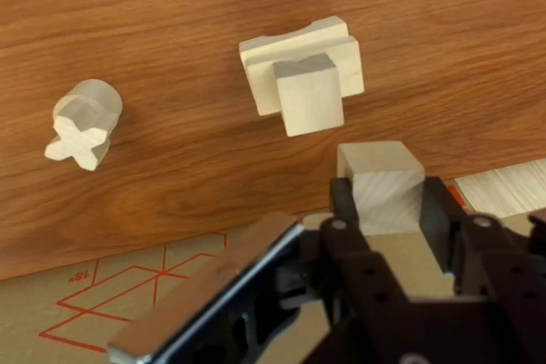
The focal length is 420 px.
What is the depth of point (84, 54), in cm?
24.0
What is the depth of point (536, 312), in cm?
8.2
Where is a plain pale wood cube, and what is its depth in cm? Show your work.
Position in the image: (379, 166)
Endpoints: (352, 189), (422, 185)
Apparent size = √((422 − 352)² + (189 − 185)²) = 70 px
Actual size ≈ 2.8 cm
Depth = focal length × actual size / apparent size = 420 × 2.8 / 70 = 16.8 cm
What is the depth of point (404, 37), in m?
0.26
